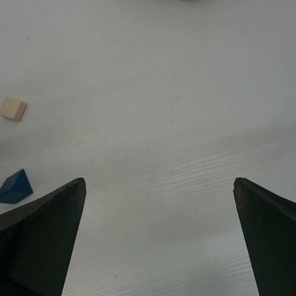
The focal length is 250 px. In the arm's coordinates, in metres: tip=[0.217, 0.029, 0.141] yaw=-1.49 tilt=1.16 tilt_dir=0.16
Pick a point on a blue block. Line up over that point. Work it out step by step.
Blue block: pixel (13, 187)
Spot straight below the gripper: (183, 198)
Offset right in the picture ≈ -0.207 m
Offset up in the picture ≈ 0.013 m
Picture right, in the arm's axes = (cos(yaw), sin(yaw)) = (cos(-1.49), sin(-1.49)) = (0.081, -0.997)
Picture up, in the arm's axes = (-sin(yaw), cos(yaw)) = (0.997, 0.081)
Move = offset right · picture right + offset up · picture up = -0.207 · (0.081, -0.997) + 0.013 · (0.997, 0.081) = (-0.004, 0.207) m
New position = tip + move = (0.217, 0.029) + (-0.004, 0.207) = (0.213, 0.236) m
Distance to move = √((-0.004)² + 0.207²) = 0.207 m
Lined up before the move (within 0.02 m)? 0.207 ≥ 0.02, so no
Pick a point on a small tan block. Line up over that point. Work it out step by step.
Small tan block: pixel (13, 109)
Spot straight below the gripper: (183, 198)
Offset right in the picture ≈ -0.241 m
Offset up in the picture ≈ 0.126 m
Picture right, in the arm's axes = (cos(yaw), sin(yaw)) = (cos(-1.49), sin(-1.49)) = (0.081, -0.997)
Picture up, in the arm's axes = (-sin(yaw), cos(yaw)) = (0.997, 0.081)
Move = offset right · picture right + offset up · picture up = -0.241 · (0.081, -0.997) + 0.126 · (0.997, 0.081) = (0.106, 0.250) m
New position = tip + move = (0.217, 0.029) + (0.106, 0.250) = (0.323, 0.279) m
Distance to move = √(0.106² + 0.250²) = 0.272 m
Lined up before the move (within 0.02 m)? 0.272 ≥ 0.02, so no
